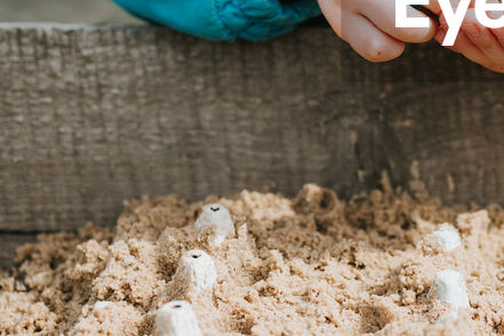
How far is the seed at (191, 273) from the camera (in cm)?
90.0
